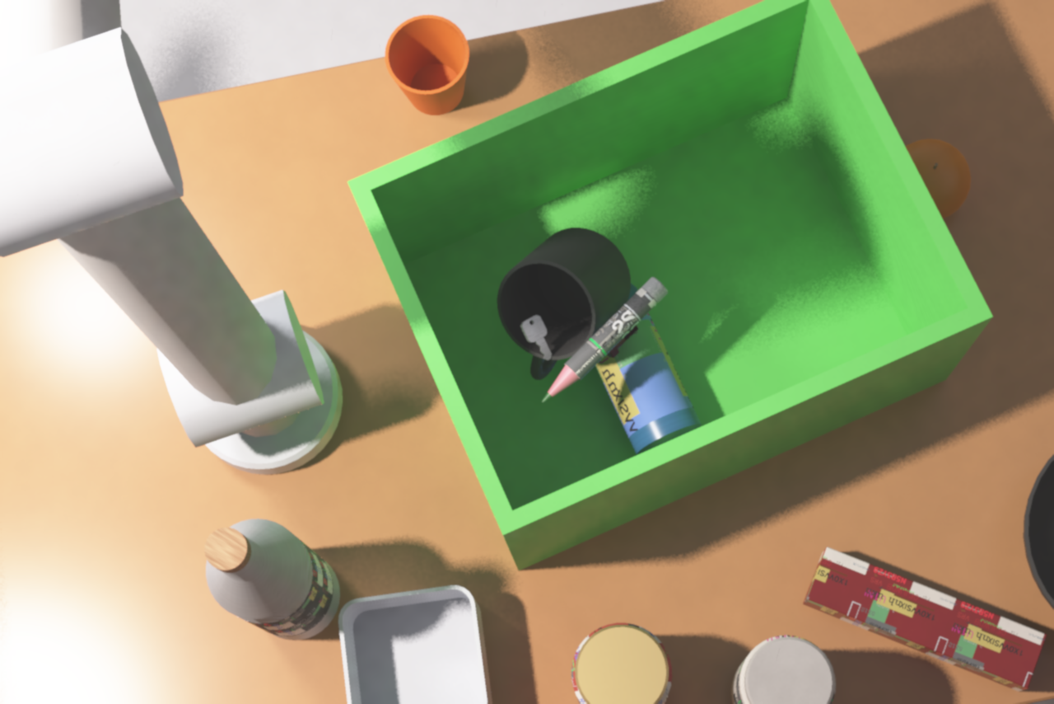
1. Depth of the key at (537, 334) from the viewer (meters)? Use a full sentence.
The key at (537, 334) sits 1.58 m from the camera.
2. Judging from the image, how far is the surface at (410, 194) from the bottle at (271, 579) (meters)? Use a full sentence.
In the real scene, the surface at (410, 194) and the bottle at (271, 579) are separated by 0.33 m, point to point.
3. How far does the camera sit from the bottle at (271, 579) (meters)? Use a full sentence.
Seen from the camera, the bottle at (271, 579) lies at a depth of 1.45 m.
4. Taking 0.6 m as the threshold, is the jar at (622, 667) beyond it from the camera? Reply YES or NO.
YES.
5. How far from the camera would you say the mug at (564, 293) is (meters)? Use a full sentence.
The mug at (564, 293) is at a depth of 1.65 m.
